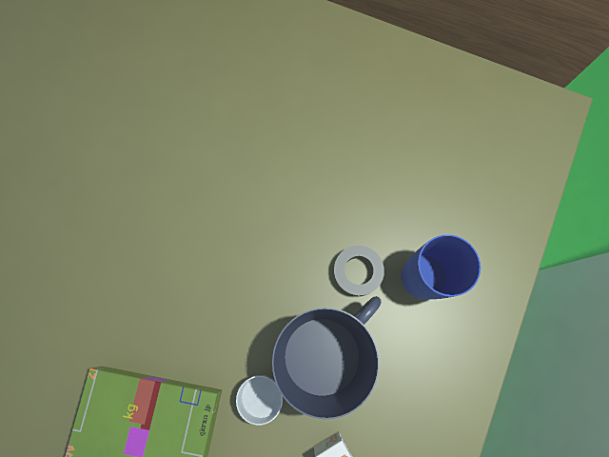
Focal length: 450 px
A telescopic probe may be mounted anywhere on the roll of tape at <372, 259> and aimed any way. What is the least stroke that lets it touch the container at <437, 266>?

approx. 0.02 meters

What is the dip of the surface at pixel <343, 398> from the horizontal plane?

approx. 83°

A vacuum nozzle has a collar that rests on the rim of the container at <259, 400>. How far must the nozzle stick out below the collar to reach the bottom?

approx. 0.02 meters

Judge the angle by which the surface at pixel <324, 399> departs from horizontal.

approx. 80°

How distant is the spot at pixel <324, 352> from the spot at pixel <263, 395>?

approx. 0.08 meters

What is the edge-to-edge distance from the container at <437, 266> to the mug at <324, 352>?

approx. 0.04 meters

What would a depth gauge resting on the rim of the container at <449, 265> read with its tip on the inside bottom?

approx. 0.09 meters

